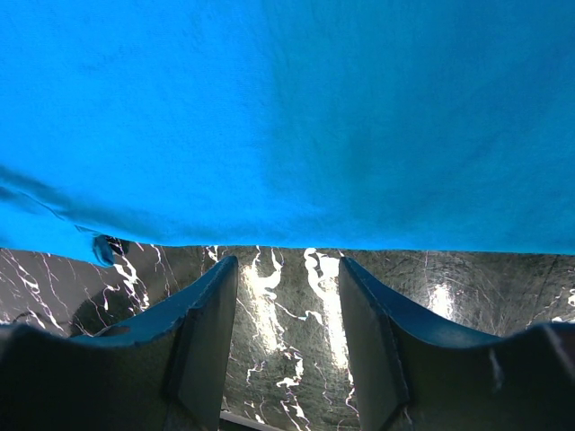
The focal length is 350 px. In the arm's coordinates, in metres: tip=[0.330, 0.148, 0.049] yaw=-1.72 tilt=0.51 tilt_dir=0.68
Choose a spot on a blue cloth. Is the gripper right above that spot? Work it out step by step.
Blue cloth: at (370, 125)
Spot straight below the gripper: (316, 222)
Offset right in the picture ≈ 0.023 m
Offset up in the picture ≈ 0.052 m
Picture right, in the arm's axes = (cos(yaw), sin(yaw)) = (cos(-1.72), sin(-1.72)) = (-0.149, -0.989)
Picture up, in the arm's axes = (-sin(yaw), cos(yaw)) = (0.989, -0.149)
Move = offset right × picture right + offset up × picture up = 0.023 × (-0.149, -0.989) + 0.052 × (0.989, -0.149) = (0.048, -0.030) m
New position = tip + move = (0.330, 0.148) + (0.048, -0.030) = (0.378, 0.118) m
Length of the move = √(0.048² + (-0.030)²) = 0.057 m
Lined up (within 0.02 m)? 0.057 ≥ 0.02, so no
